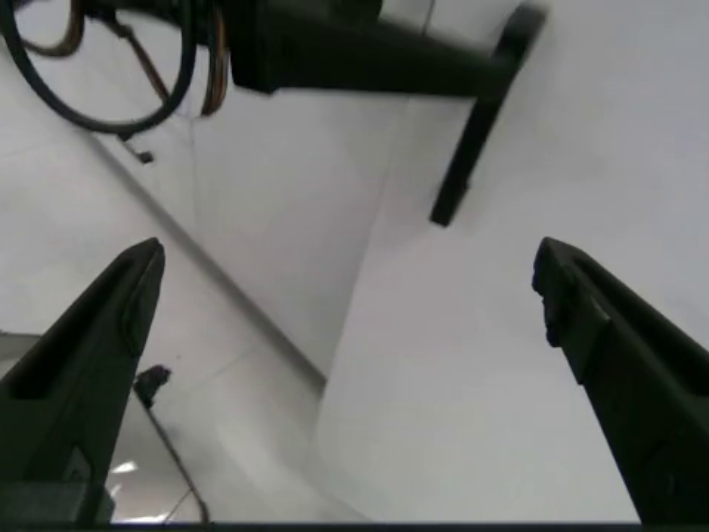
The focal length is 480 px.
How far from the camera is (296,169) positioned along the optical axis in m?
0.550

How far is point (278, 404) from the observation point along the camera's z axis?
2.466 feet

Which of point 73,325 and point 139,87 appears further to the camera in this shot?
point 139,87

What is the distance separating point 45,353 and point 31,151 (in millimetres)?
1248

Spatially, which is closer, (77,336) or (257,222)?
(77,336)

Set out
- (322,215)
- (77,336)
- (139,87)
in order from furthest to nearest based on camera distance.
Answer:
1. (139,87)
2. (322,215)
3. (77,336)

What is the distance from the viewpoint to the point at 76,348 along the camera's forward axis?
0.259 feet

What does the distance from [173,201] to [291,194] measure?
408 mm

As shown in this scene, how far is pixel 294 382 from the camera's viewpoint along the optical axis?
30.61 inches

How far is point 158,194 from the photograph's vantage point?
0.926 meters

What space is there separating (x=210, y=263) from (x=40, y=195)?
43.5 centimetres

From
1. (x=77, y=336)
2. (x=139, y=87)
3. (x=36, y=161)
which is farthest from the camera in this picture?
(x=36, y=161)

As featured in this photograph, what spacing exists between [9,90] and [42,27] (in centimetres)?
32.9

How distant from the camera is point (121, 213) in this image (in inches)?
38.00

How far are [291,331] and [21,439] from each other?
725 mm

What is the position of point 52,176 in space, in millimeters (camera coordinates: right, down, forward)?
(-679, -201, 1017)

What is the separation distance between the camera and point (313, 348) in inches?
29.62

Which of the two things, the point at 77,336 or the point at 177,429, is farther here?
the point at 177,429

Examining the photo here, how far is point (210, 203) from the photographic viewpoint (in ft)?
2.562

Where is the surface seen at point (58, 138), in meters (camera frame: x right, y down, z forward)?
(-0.717, -0.310, 1.096)

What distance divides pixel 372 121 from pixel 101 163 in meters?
0.871

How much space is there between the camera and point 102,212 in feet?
3.167

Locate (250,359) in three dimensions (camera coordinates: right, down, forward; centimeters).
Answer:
(-17.8, 15.8, 79.6)
